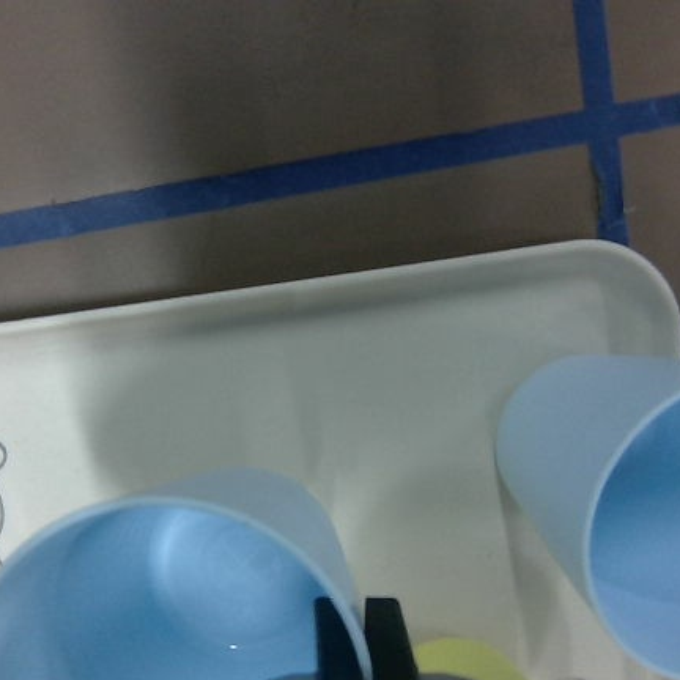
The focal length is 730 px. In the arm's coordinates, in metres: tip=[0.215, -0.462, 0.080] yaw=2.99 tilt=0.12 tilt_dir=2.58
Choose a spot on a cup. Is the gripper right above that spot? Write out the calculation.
Cup: at (650, 468)
Where the gripper would land: (325, 552)
Gap right in the image ≈ 0.109 m
Gap up in the image ≈ 0.014 m
Image right, in the arm's axes = (cos(yaw), sin(yaw)) = (cos(2.99), sin(2.99)) = (-0.989, 0.151)
Image up, in the arm's axes = (-sin(yaw), cos(yaw)) = (-0.151, -0.989)
Move = gap right × image right + gap up × image up = 0.109 × (-0.989, 0.151) + 0.014 × (-0.151, -0.989) = (-0.110, 0.003) m
Goal = tip + move = (0.215, -0.462) + (-0.110, 0.003) = (0.105, -0.459) m
Distance to move = √((-0.110)² + 0.003²) = 0.110 m
Lined up (within 0.02 m)? 0.110 ≥ 0.02, so no
